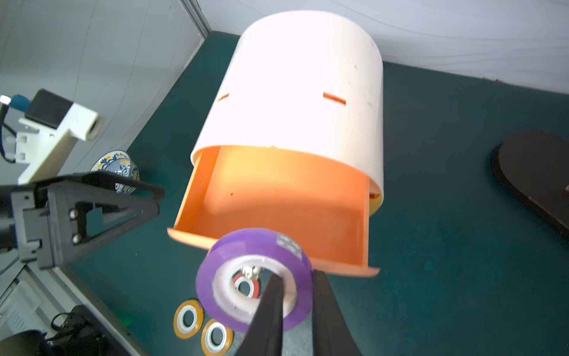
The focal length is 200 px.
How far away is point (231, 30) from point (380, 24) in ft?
1.48

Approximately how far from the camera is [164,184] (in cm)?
49.0

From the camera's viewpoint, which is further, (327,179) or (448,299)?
(448,299)

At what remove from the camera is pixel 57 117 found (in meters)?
0.19

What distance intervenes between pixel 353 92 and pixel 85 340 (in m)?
0.58

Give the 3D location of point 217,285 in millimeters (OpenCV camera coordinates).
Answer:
(-32, 48, 92)

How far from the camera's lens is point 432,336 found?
29.2 centimetres

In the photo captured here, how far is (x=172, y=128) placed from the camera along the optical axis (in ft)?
1.82

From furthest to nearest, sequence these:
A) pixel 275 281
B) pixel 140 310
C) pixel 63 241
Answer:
pixel 140 310, pixel 63 241, pixel 275 281

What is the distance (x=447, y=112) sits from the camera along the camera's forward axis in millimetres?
416

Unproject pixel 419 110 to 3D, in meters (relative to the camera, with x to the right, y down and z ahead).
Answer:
(0.285, -0.129, 0.430)

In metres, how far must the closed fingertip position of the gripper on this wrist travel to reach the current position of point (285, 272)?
0.01

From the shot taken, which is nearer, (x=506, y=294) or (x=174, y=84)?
(x=506, y=294)

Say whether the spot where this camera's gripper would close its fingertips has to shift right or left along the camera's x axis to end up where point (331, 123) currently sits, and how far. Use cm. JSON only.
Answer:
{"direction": "right", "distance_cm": 3.2}

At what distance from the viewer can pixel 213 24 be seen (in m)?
0.66

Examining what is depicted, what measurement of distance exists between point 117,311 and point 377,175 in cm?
53.5

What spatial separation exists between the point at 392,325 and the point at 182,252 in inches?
15.70

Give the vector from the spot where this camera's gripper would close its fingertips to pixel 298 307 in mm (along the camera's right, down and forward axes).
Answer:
(0, 7, 0)

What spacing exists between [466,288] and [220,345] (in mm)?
403

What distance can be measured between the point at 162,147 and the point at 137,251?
24.4cm

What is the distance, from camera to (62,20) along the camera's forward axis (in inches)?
16.13

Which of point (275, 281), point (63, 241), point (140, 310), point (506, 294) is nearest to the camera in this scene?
point (275, 281)

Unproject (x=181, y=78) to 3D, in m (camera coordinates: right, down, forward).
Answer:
(-0.336, -0.284, 0.631)

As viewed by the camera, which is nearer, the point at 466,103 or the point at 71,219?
the point at 71,219

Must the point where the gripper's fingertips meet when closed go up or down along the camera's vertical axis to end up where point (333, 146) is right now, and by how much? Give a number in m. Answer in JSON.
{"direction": "up", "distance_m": 0.073}

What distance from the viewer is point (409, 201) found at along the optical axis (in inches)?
14.44

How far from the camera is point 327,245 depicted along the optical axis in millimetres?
194
